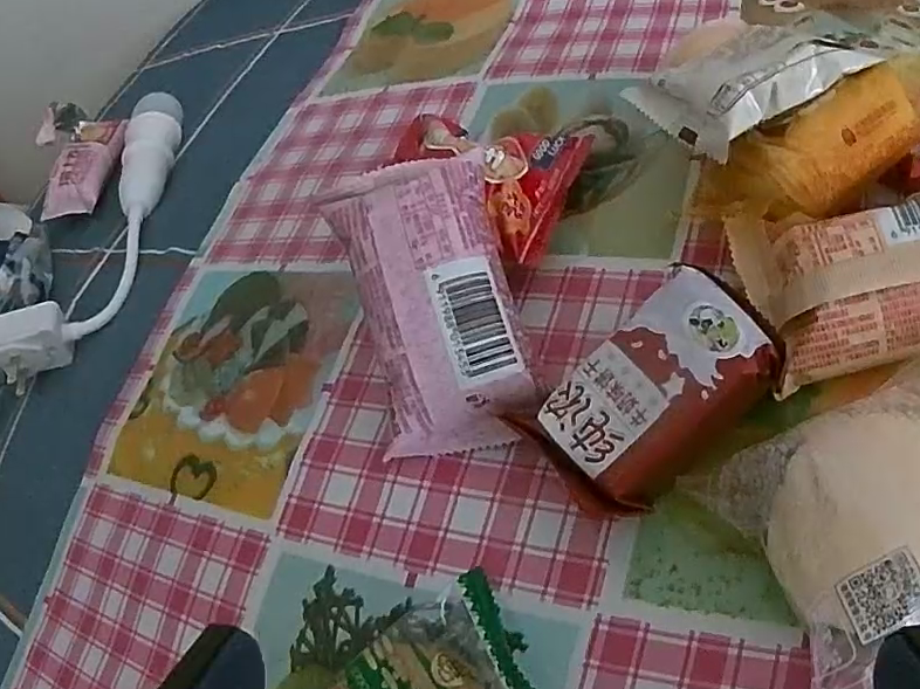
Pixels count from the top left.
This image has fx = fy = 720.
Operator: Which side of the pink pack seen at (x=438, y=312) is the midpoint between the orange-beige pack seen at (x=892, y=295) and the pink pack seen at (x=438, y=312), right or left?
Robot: right
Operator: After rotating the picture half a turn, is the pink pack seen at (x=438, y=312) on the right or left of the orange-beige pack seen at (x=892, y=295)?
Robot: right
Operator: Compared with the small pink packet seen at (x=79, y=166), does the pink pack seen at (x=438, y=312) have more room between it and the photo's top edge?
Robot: yes
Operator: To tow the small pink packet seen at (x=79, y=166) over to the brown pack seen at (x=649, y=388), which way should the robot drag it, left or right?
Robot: right
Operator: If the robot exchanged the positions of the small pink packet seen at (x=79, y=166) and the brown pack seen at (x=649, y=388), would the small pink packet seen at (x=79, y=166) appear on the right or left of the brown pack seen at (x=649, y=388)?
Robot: right
